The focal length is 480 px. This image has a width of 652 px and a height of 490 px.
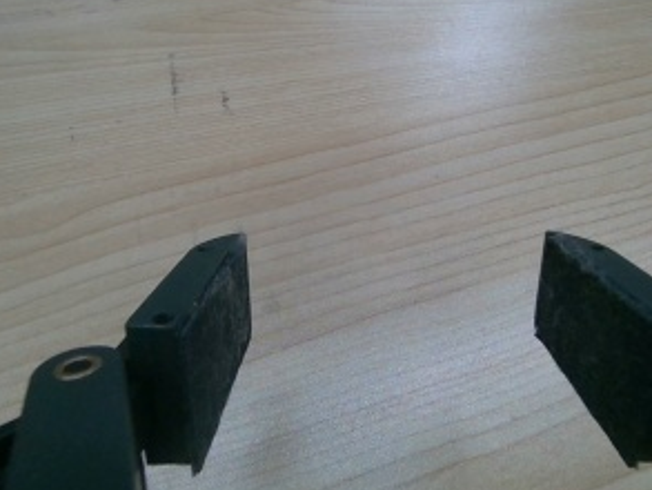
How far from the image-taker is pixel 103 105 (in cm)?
21.0

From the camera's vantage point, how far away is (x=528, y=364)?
0.484 ft

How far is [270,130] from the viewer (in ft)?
0.661

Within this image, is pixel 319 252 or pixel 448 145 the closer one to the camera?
pixel 319 252

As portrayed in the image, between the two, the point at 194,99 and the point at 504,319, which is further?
the point at 194,99

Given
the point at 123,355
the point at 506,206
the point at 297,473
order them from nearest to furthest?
the point at 123,355
the point at 297,473
the point at 506,206

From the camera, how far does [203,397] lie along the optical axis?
78 millimetres

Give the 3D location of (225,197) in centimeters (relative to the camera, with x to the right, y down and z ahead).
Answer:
(-3.7, -1.8, 18.3)

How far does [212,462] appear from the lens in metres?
0.134

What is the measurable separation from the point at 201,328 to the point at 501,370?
0.104 metres

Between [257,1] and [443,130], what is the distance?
127 mm

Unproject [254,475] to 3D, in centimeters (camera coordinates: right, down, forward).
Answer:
(-1.9, 6.2, 13.2)

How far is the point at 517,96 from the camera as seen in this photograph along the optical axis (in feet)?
0.698

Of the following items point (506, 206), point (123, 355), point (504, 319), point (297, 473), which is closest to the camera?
point (123, 355)

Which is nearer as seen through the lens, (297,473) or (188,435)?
(188,435)

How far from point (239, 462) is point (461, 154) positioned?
0.454ft

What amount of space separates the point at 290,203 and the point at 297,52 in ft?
0.297

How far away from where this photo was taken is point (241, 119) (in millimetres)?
205

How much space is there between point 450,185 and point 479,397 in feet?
0.266

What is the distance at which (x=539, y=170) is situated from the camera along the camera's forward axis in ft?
0.623

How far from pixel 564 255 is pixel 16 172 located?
19.5 cm

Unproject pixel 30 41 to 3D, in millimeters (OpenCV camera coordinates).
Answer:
(-141, -97, 234)

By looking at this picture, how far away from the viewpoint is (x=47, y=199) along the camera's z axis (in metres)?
0.183
